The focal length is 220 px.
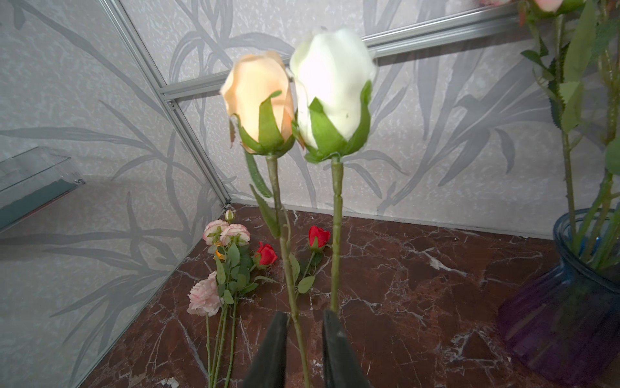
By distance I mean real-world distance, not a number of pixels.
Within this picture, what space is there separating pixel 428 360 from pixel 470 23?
477 mm

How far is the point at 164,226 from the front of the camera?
0.70 metres

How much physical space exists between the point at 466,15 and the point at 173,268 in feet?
2.99

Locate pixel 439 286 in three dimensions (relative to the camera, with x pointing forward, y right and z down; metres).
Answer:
(0.428, 0.270, 0.168)

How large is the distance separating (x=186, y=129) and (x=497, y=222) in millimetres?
886

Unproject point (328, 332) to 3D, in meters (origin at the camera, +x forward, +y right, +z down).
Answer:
(0.077, 0.009, 0.045)

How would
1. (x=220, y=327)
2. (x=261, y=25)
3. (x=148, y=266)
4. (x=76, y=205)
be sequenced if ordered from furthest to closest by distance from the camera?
(x=148, y=266) > (x=76, y=205) > (x=220, y=327) > (x=261, y=25)

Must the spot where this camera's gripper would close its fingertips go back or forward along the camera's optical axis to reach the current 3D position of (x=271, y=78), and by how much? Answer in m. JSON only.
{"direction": "forward", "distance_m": 0.021}

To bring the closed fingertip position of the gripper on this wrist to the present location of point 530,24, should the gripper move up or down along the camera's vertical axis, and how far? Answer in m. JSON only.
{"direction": "up", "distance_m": 0.215}

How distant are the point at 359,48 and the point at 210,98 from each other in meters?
0.62

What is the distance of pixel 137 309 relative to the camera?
2.119 ft

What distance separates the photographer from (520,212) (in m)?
0.46

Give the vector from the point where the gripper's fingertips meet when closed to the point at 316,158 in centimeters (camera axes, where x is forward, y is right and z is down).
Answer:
(2.7, 0.9, -6.9)

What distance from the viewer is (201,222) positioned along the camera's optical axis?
82.1cm

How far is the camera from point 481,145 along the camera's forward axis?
1.375 feet

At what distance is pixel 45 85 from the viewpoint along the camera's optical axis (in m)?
0.46

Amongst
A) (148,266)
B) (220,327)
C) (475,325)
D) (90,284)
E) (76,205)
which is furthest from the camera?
(148,266)

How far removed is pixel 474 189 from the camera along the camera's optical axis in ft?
1.55

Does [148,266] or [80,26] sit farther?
[148,266]

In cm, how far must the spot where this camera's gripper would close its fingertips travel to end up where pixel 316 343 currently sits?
38.4

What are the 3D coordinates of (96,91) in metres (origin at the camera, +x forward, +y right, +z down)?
(0.534, -0.503, -0.240)

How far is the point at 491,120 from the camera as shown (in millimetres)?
389

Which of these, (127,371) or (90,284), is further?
(90,284)

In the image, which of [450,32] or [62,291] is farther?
[62,291]

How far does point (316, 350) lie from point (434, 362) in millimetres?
195

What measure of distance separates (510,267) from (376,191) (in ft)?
0.97

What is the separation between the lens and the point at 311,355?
401 millimetres
